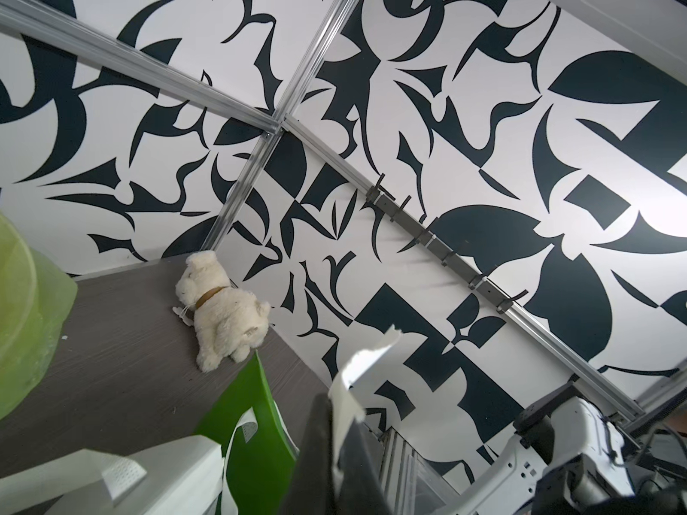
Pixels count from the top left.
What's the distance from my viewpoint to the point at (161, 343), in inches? The depth is 22.0 in.
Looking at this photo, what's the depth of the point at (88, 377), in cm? Maybe 43.8 cm.
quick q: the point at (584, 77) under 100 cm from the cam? Yes.
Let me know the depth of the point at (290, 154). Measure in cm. Approximately 79.2 cm.
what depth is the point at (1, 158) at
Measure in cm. Its depth is about 35.9 cm.
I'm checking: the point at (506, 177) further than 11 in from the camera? Yes.
